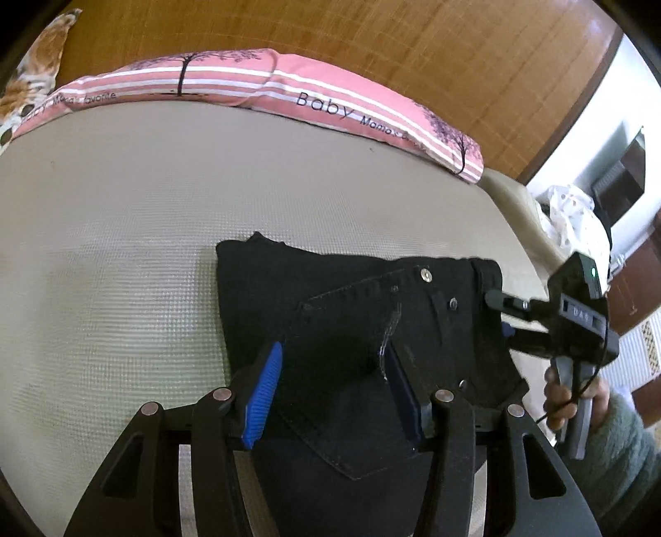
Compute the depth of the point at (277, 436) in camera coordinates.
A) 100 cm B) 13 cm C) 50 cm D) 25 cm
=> B) 13 cm
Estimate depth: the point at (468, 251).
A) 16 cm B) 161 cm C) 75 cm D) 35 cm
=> D) 35 cm
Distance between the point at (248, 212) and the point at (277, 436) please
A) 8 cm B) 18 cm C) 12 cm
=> B) 18 cm
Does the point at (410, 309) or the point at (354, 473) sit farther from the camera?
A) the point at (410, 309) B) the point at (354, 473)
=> A) the point at (410, 309)
